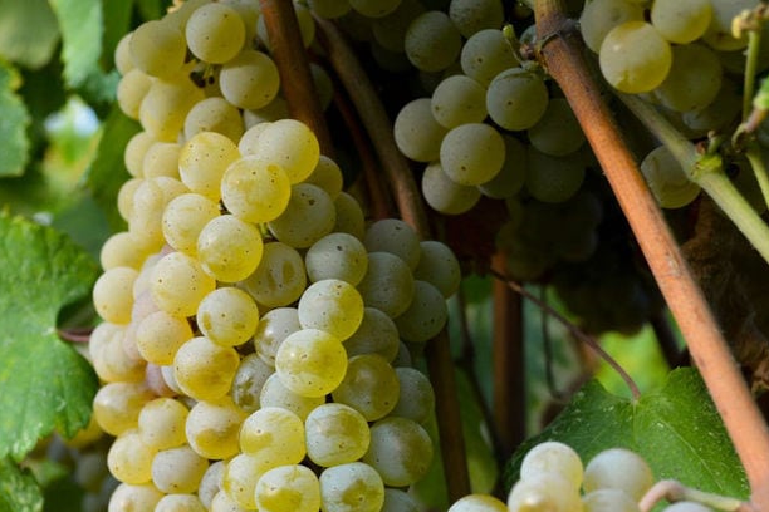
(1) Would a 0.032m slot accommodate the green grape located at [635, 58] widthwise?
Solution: Yes.
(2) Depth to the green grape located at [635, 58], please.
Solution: 0.315m.
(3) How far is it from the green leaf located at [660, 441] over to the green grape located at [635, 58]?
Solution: 0.081m.
